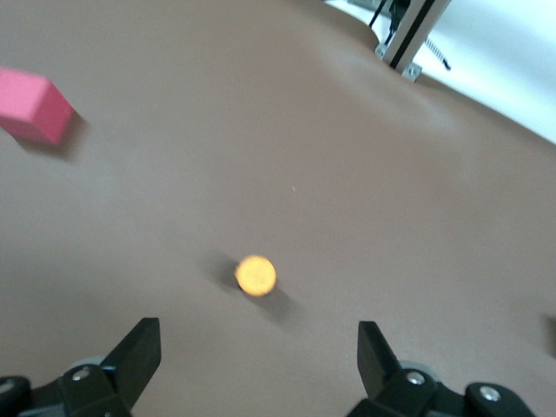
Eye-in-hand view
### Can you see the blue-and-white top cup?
No.

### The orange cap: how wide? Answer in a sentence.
The breadth of the orange cap is about 39 mm.

